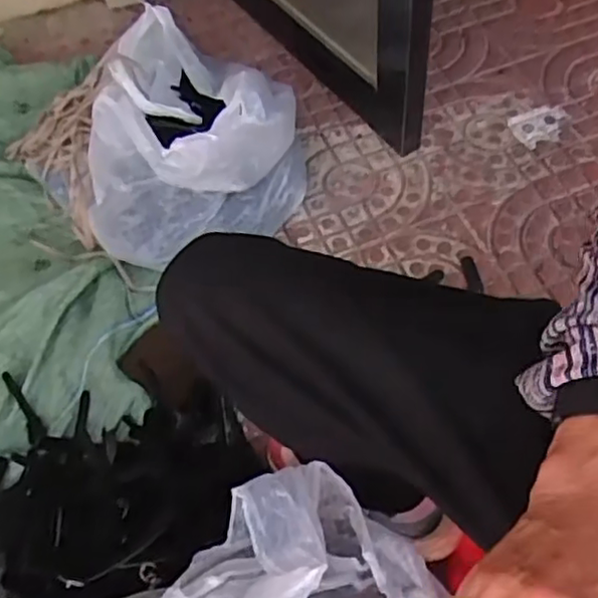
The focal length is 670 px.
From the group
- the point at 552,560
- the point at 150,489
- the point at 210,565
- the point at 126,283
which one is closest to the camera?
the point at 552,560

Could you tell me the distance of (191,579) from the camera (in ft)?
1.57

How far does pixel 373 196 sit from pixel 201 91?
311 millimetres

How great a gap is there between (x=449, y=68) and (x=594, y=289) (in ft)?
3.42

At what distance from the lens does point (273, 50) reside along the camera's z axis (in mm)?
1223

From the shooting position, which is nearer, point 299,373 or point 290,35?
point 299,373

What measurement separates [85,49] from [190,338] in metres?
0.99

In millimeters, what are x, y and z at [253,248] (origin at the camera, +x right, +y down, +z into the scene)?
(-33, -37, 497)

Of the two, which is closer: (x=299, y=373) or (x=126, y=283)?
(x=299, y=373)

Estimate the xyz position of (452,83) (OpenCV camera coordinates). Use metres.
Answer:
(0.290, -0.406, 1.238)

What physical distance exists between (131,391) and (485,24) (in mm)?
1038

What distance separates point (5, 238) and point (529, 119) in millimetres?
892

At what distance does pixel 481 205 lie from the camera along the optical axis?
104.8cm

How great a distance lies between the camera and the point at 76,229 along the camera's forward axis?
1008 millimetres

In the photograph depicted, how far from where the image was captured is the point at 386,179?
1.07m

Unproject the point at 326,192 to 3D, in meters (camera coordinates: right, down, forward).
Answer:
(0.044, -0.173, 1.082)

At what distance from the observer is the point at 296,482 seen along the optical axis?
0.52 m

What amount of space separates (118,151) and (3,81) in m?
0.42

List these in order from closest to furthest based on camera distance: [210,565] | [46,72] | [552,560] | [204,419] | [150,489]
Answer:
1. [552,560]
2. [210,565]
3. [150,489]
4. [204,419]
5. [46,72]

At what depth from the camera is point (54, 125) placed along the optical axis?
1.03 metres

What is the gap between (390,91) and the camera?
1082mm

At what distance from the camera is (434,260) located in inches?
39.10

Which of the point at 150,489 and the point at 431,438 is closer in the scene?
the point at 431,438
